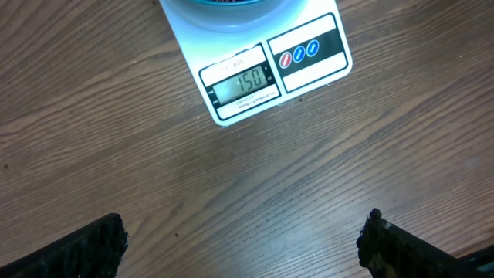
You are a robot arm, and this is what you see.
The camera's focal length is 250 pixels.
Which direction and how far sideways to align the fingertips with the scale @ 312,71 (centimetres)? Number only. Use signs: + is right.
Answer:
+6.6
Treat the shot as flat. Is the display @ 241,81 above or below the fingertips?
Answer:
above
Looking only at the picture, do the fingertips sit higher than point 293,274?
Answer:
yes
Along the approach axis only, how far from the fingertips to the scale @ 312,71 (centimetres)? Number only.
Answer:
18.7
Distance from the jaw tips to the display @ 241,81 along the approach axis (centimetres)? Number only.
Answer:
18.2
